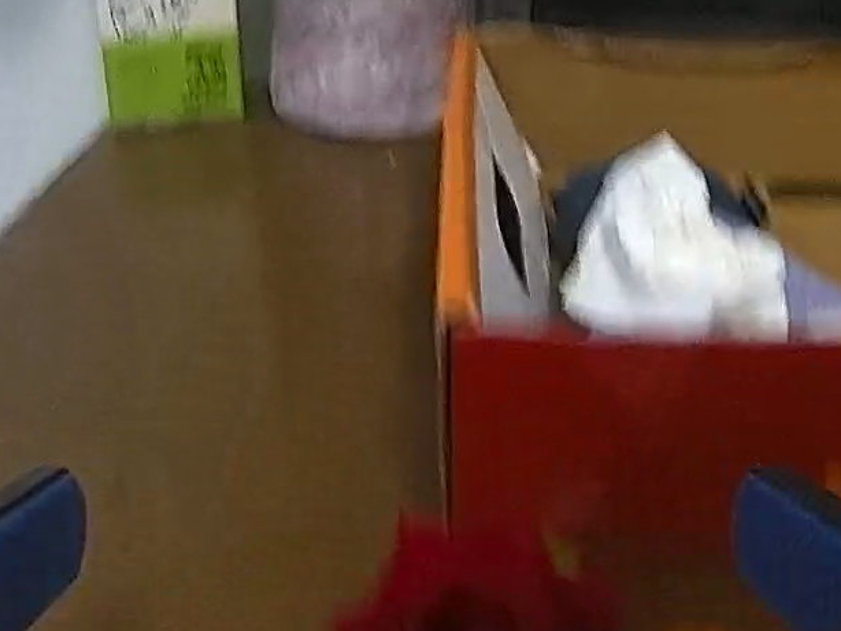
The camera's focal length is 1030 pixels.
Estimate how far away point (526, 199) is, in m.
0.371
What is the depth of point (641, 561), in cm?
23.3
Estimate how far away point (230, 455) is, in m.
0.282
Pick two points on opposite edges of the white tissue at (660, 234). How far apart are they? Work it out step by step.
True size ~ 5.3 cm
Opposite edges: (582, 234), (769, 236)
Size in the image = sqrt((769 - 582)**2 + (236 - 234)**2) = 187 px
